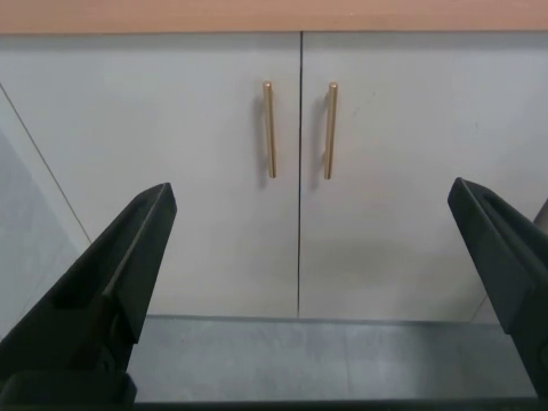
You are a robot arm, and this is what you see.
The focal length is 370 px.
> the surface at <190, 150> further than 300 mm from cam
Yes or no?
yes
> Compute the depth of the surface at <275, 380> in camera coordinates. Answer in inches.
Roughly 33.5 in from the viewpoint.
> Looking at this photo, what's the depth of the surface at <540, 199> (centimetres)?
Estimated at 58.2 cm.
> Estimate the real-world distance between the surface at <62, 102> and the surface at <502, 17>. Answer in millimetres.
~541 mm
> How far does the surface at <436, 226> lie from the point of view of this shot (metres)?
Maybe 0.632 m.
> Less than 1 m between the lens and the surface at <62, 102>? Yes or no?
yes
